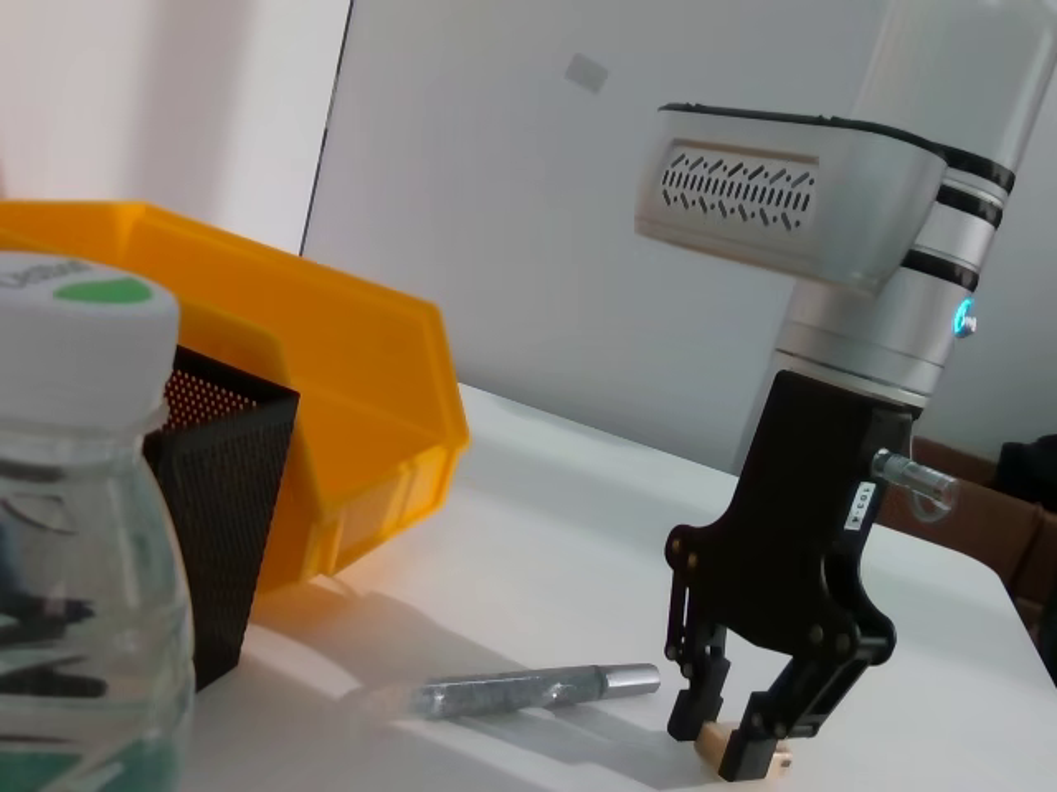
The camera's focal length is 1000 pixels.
Now find how far the small tan eraser at (719,744) is from the art knife at (537,687). [centimetres] Say it as you would aloud. seven centimetres
Could you check which is nearer to the camera, the bottle or the art knife? the bottle
